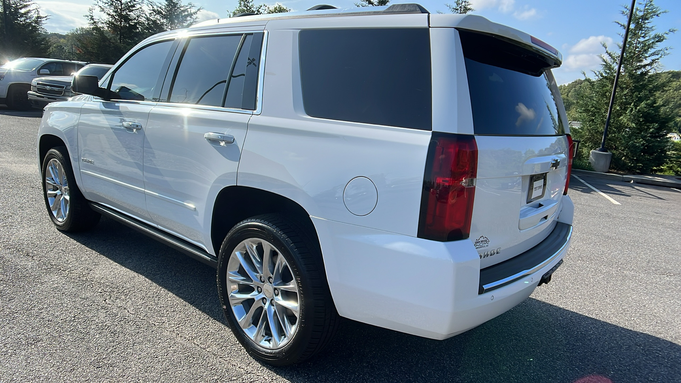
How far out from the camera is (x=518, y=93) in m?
2.39

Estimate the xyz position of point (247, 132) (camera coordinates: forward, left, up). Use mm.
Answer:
(2488, 544, 343)

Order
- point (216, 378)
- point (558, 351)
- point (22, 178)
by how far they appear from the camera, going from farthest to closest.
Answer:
point (22, 178) → point (558, 351) → point (216, 378)

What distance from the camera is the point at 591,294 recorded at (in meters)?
3.76

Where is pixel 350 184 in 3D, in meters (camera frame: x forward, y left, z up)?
(2.04, -0.05, 0.03)

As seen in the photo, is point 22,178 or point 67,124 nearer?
point 67,124

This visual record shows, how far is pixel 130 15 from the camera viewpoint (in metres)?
30.1

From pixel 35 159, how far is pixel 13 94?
34.3 feet

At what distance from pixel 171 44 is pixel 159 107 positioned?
575mm

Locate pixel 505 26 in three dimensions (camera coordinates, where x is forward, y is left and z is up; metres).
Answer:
(2.12, -0.82, 0.82)

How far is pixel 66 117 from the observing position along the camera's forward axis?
4.03 meters

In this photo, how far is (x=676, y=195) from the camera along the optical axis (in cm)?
1002

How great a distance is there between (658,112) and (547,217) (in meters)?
14.6

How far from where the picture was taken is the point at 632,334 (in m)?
3.11

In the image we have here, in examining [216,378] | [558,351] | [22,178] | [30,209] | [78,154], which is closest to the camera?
[216,378]

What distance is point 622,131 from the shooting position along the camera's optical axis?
14.3 meters

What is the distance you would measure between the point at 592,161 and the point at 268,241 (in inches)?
554

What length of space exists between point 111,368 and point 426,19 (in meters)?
2.45

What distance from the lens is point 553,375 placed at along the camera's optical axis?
254cm

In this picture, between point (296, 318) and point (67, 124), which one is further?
point (67, 124)

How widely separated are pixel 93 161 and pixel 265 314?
2.31 m

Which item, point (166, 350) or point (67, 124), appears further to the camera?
point (67, 124)

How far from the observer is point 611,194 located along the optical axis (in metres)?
9.27
